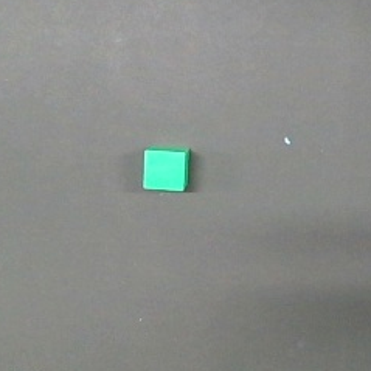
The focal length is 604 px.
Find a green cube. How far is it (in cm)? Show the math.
Position in the image: (167, 171)
Edges: (142, 170), (190, 170)
Span in pixels = 190 - 142 = 48 px
Real span ≈ 4.4 cm
Depth = focal length × real span / span in pixels = 604 × 4.4 / 48 = 55.4 cm
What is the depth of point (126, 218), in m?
0.574
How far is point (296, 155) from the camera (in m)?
0.568
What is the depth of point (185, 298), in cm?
58.3
